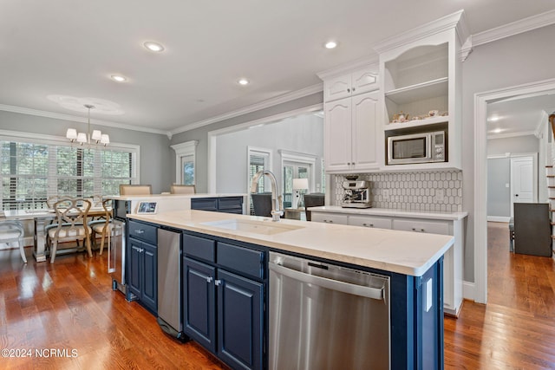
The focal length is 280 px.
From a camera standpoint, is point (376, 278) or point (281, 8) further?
point (281, 8)

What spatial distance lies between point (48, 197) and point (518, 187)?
39.5ft

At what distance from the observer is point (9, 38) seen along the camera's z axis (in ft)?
9.11

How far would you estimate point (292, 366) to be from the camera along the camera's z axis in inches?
52.9

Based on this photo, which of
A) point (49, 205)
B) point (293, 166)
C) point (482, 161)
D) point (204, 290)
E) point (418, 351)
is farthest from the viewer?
point (293, 166)

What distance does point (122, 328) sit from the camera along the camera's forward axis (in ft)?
7.57

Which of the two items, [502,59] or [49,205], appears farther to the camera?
[49,205]

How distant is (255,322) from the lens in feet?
4.97

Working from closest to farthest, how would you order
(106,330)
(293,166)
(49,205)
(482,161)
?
(106,330)
(482,161)
(49,205)
(293,166)

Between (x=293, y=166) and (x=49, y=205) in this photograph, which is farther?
(x=293, y=166)

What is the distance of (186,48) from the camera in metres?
3.03

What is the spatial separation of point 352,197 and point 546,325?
6.49 ft

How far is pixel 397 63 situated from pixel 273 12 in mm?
1606

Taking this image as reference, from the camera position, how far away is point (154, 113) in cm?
563

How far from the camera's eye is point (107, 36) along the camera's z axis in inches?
109

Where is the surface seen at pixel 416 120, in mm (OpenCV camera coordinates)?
(1393, -642, 2830)

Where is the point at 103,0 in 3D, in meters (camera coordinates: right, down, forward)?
(-1.38, -1.46, 2.24)

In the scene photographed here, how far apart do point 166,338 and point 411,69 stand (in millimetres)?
3579

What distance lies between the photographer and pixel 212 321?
5.89ft

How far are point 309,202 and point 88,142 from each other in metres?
4.26

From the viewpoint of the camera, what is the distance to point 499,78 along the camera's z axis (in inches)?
106

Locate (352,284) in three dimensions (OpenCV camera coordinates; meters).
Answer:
(0.30, 0.40, 1.12)

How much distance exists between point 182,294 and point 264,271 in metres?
0.90
